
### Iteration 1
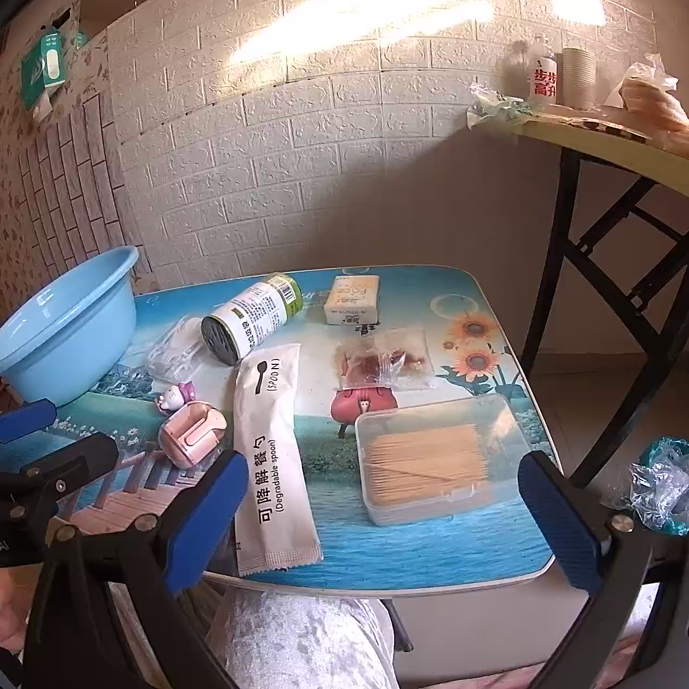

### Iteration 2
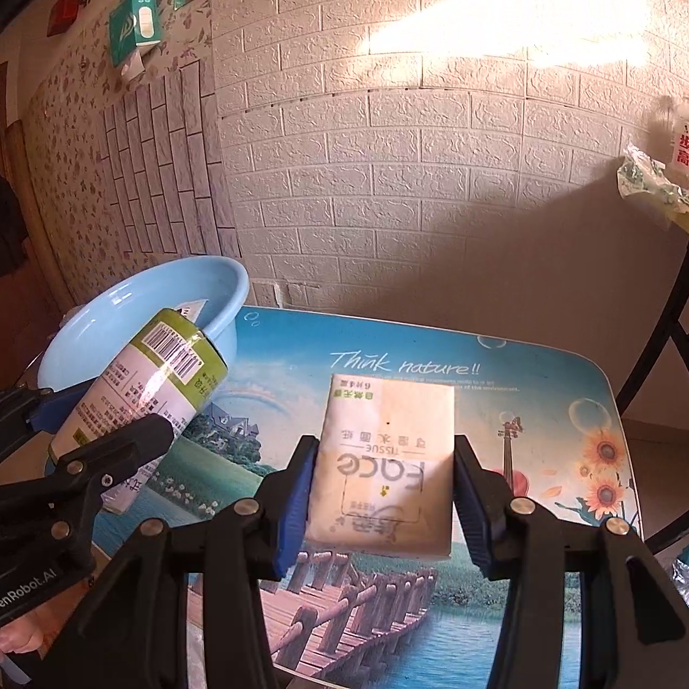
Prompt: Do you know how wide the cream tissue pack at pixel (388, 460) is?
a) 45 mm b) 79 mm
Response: a

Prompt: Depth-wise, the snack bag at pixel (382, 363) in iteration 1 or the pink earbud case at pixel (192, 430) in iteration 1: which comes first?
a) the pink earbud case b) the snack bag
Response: a

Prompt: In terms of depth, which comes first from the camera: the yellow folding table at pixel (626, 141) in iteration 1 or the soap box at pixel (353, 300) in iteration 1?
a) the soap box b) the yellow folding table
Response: b

